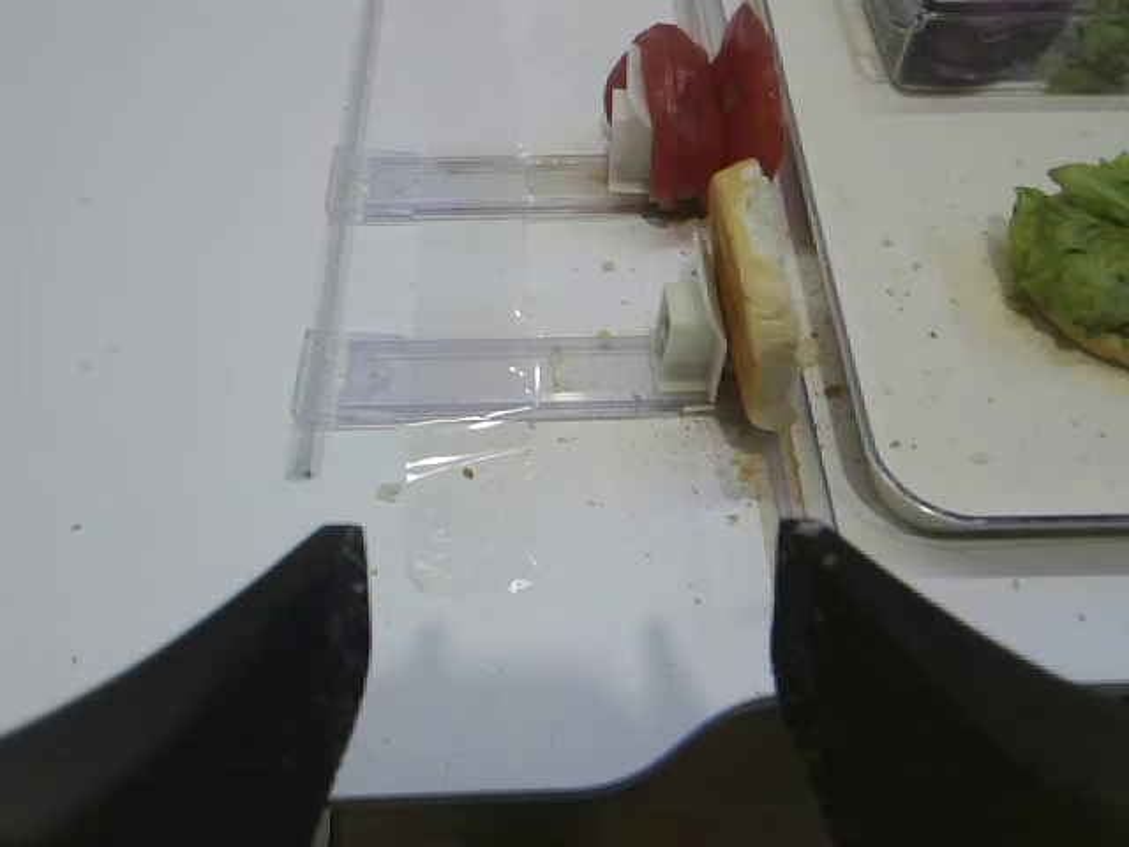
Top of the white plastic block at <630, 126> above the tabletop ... 2.0 in
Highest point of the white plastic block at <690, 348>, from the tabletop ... 2.3 in
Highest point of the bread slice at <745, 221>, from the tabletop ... 3.4 in
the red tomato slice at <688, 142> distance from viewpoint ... 13.2 in
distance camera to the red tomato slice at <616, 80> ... 14.7 in
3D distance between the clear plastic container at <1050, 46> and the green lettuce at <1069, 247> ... 5.7 in
